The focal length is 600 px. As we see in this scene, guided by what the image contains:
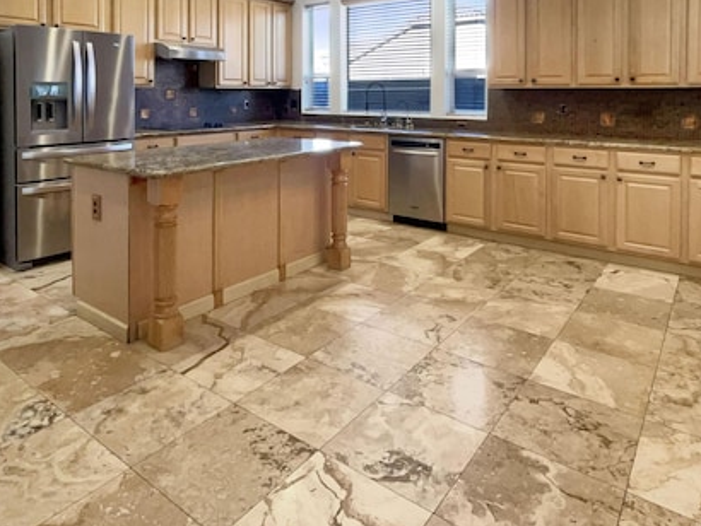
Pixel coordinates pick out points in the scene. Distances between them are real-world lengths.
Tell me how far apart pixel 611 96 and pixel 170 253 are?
161 inches

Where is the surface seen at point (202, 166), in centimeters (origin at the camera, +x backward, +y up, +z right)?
(-309, 49, -76)

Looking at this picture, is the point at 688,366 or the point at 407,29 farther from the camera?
the point at 407,29

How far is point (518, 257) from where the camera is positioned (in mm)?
5075

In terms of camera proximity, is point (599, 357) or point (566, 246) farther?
point (566, 246)

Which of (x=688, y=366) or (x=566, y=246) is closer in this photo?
(x=688, y=366)

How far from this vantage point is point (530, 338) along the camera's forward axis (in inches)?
129

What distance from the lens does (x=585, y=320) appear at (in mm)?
3582

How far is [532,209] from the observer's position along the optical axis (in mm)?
5240

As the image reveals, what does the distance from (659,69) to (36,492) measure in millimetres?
4913

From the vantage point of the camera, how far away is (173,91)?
21.9 ft

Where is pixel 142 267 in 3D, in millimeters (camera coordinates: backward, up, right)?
(-3235, -24, -1116)

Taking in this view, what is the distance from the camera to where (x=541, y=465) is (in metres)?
2.13

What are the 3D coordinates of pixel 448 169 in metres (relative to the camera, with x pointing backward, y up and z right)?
(-5.74, 0.89, 0.94)

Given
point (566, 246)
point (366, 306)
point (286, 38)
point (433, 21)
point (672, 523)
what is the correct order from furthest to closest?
point (286, 38) → point (433, 21) → point (566, 246) → point (366, 306) → point (672, 523)

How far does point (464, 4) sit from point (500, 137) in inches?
67.6

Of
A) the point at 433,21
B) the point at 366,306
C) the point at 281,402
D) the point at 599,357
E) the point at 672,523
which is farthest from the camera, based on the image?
the point at 433,21

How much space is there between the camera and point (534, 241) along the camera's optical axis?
5322mm

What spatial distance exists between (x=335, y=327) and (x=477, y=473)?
5.00 ft

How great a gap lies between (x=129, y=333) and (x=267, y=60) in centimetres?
495

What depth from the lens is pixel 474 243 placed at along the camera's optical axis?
5522mm

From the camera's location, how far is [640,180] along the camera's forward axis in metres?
4.61

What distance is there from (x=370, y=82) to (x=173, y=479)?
587 centimetres
